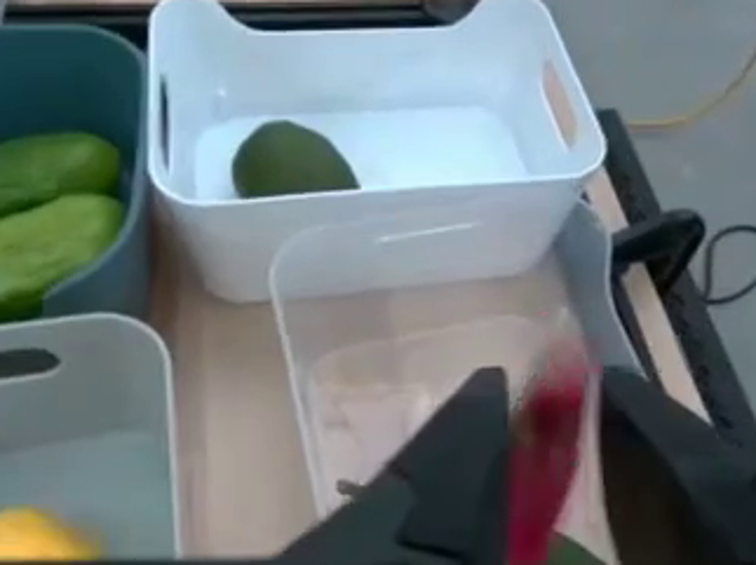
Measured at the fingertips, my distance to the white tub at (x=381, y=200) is 217mm.
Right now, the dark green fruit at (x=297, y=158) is 274mm from the gripper tips.
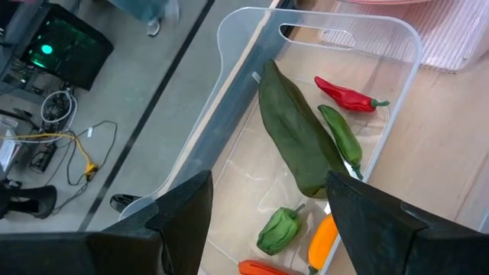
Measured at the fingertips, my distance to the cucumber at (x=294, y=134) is 84mm.
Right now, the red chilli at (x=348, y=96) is 128mm from the gripper tips.
